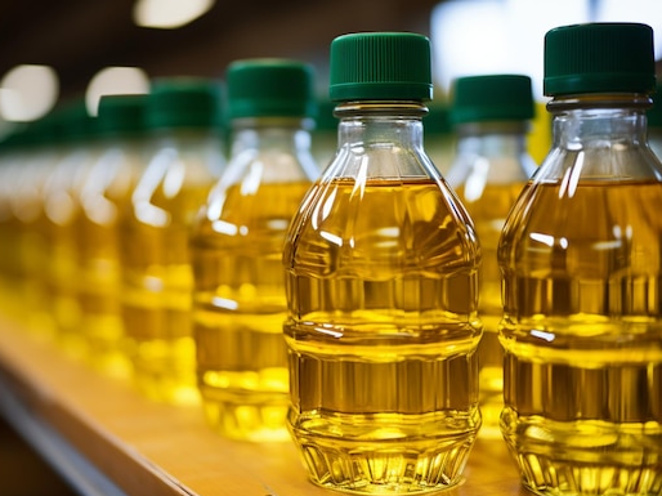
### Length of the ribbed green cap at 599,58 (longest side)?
Roughly 38 millimetres.

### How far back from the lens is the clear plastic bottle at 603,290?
Roughly 548 millimetres.

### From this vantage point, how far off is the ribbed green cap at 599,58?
Roughly 540 millimetres.

